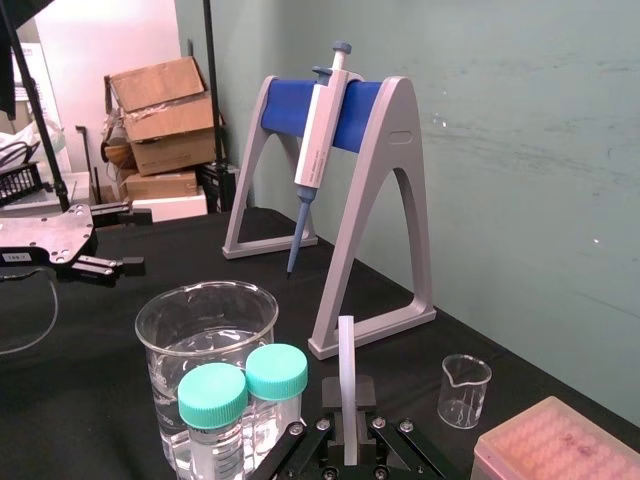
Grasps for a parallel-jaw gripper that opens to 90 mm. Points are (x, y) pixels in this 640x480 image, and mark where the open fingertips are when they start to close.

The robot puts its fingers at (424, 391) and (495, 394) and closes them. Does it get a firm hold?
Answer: Yes

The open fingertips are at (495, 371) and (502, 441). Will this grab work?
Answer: No

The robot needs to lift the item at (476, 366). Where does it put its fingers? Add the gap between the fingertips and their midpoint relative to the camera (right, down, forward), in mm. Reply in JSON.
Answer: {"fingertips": [[425, 385], [498, 408]], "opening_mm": 61, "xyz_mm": [117, 129, 336]}

